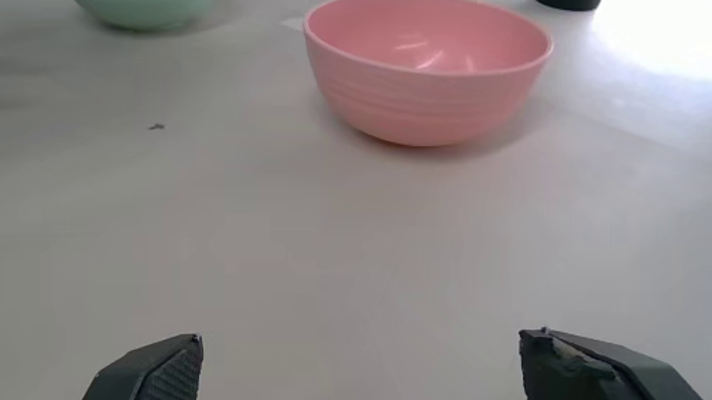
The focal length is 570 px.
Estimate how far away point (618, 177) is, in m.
0.298
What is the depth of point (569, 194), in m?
0.283
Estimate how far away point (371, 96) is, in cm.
27.3
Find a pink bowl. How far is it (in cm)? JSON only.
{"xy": [426, 48], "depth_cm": 35.4}
